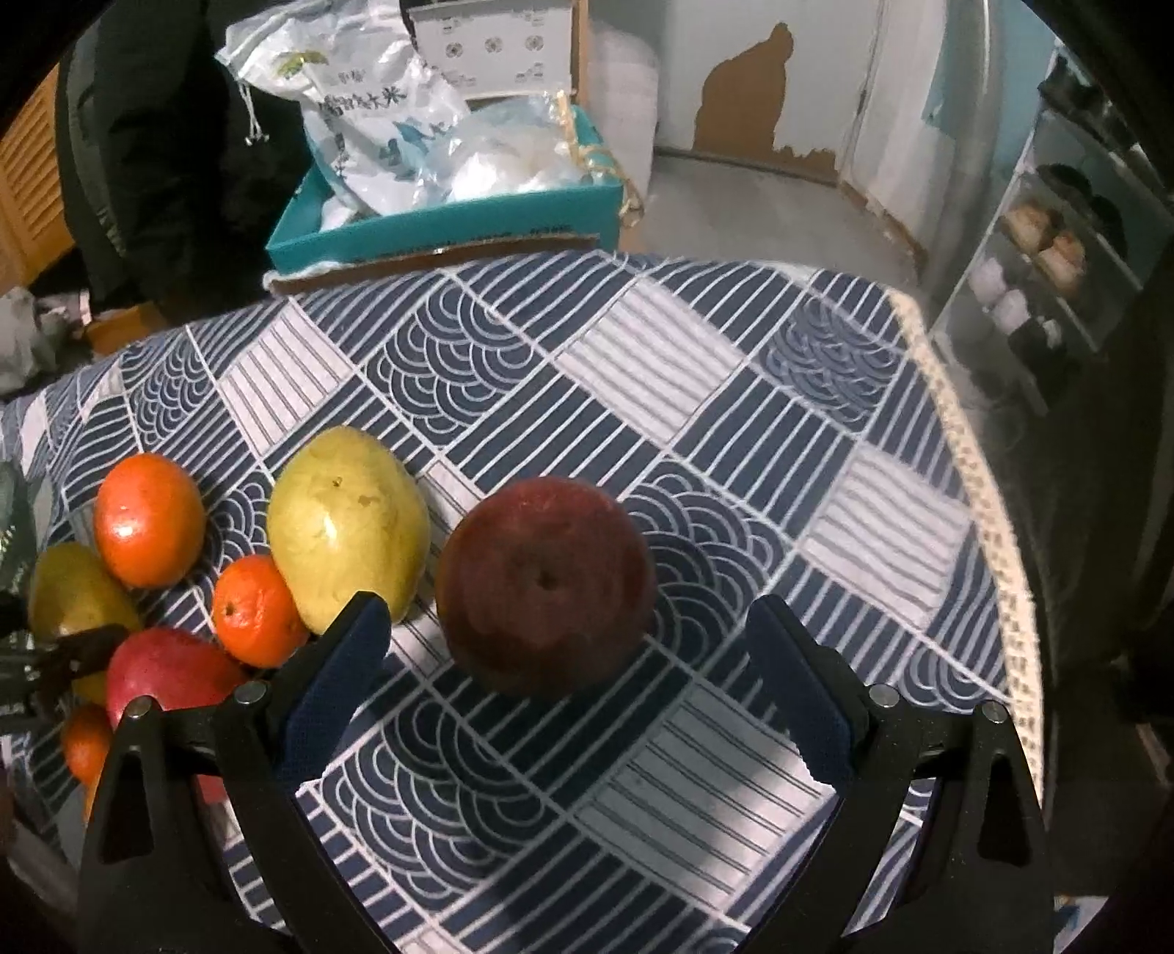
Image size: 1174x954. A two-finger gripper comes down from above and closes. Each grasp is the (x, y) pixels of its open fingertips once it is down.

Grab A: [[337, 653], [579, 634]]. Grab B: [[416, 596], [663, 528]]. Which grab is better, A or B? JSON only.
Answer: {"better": "B", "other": "finger_hits_object"}

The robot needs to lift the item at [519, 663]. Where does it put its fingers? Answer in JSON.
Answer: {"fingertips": [[423, 646], [671, 553]]}

